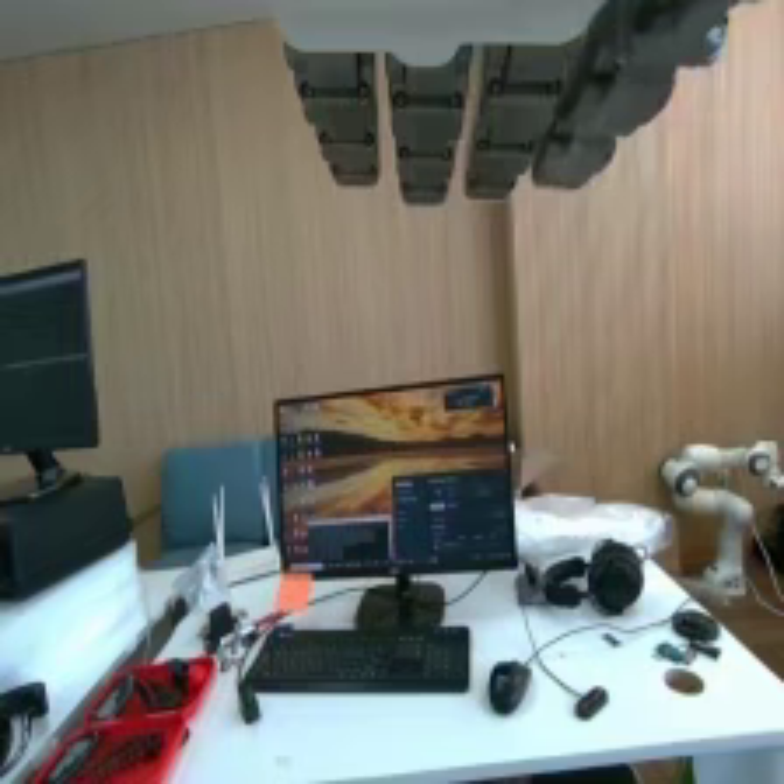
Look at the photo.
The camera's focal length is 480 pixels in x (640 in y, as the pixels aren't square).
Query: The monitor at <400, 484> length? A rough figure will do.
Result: approximately 519 mm
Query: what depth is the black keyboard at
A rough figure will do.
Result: approximately 964 mm
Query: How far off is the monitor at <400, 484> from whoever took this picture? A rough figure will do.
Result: approximately 1080 mm
